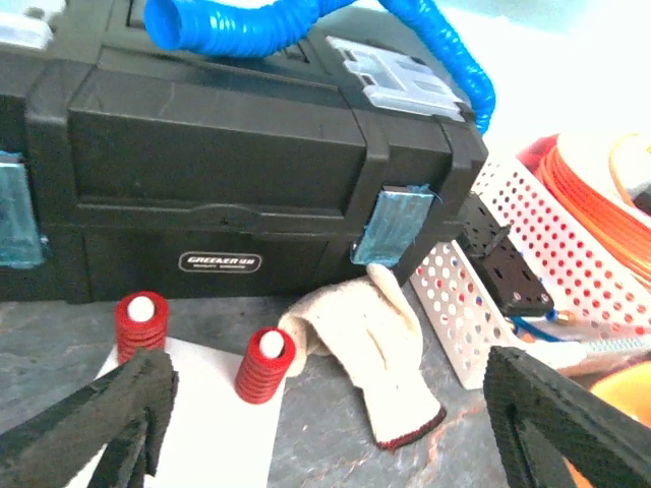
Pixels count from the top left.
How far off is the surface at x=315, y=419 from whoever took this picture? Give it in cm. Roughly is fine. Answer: approx. 29 cm
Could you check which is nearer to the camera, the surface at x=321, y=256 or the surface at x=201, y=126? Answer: the surface at x=201, y=126
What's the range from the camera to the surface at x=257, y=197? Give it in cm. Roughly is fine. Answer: approx. 26 cm
